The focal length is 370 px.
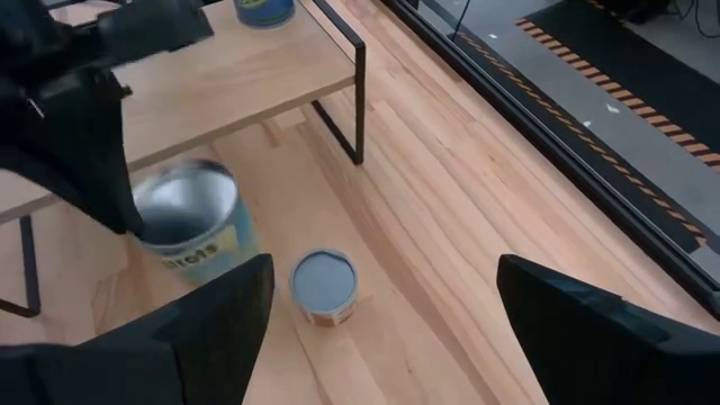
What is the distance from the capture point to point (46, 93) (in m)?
0.164

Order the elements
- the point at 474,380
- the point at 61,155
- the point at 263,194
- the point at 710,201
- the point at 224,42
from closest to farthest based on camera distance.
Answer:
1. the point at 61,155
2. the point at 474,380
3. the point at 224,42
4. the point at 263,194
5. the point at 710,201

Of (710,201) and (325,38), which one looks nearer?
(325,38)

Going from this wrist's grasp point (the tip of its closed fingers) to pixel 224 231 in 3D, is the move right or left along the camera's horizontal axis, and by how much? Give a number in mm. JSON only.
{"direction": "left", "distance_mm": 91}

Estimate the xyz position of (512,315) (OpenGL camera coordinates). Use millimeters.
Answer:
(43, -30, -99)

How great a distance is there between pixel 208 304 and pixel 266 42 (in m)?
0.378

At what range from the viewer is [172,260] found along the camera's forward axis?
219mm

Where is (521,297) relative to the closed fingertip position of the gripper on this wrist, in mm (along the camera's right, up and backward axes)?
(32, -6, 15)

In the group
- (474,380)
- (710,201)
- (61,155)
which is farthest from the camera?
(710,201)

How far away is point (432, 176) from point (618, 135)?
1606 mm

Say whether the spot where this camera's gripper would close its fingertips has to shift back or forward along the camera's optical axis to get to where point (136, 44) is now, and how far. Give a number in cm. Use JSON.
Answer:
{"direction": "forward", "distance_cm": 4.7}

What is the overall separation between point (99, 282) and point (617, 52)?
245.3 centimetres

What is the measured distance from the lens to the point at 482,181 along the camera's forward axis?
471 mm

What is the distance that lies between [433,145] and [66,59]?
1.355 ft

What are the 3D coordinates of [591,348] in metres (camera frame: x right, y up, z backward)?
(0.046, -0.028, -0.071)

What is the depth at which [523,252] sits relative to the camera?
1.377 ft

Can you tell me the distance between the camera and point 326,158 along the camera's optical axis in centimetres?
49.3

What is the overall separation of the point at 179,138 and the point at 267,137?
200 millimetres

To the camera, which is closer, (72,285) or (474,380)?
(474,380)

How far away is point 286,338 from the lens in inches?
14.64

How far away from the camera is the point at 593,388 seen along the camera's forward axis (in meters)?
0.071

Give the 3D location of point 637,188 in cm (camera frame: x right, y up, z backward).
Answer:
(114.8, 6.7, -148.1)

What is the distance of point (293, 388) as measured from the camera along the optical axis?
348 mm

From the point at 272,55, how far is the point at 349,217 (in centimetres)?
19.9

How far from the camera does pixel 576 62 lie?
6.251 ft

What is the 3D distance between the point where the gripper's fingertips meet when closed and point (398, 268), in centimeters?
30.8

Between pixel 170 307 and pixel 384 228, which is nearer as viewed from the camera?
pixel 170 307
